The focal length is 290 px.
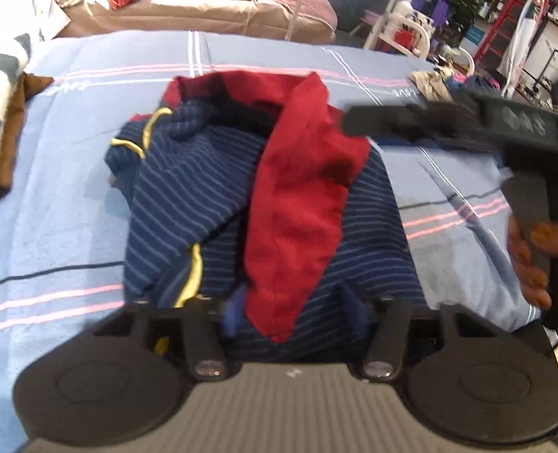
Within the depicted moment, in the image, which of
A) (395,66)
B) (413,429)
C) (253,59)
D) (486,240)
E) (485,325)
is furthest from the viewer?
(395,66)

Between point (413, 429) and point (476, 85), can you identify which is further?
point (476, 85)

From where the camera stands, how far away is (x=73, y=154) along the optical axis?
0.219 m

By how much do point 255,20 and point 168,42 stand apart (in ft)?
2.385

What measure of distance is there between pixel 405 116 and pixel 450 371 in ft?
0.402

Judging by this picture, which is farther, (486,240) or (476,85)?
(476,85)

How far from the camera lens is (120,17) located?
0.730 meters

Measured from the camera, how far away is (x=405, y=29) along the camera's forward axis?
3.003 ft

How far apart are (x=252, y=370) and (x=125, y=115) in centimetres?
30.8

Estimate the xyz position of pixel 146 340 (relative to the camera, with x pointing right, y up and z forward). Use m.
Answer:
(-0.039, -0.034, 0.074)

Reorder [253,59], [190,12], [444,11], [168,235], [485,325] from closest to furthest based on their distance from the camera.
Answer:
1. [485,325]
2. [168,235]
3. [253,59]
4. [190,12]
5. [444,11]

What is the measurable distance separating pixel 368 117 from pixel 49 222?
9.40 inches

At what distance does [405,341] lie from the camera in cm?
7.0

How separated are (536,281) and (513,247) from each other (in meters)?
0.030

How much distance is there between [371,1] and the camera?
103.55 inches

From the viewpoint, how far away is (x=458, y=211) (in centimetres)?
31.6

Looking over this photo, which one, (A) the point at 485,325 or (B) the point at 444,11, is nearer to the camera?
(A) the point at 485,325

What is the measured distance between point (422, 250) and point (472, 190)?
0.657 ft

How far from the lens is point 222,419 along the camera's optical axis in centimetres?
4.7

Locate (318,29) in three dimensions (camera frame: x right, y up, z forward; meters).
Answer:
(0.163, 0.872, 1.044)

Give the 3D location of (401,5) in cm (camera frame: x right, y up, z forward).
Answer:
(50.9, 93.1, 86.1)

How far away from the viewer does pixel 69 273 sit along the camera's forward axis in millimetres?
158

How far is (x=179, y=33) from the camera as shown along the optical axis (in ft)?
1.421
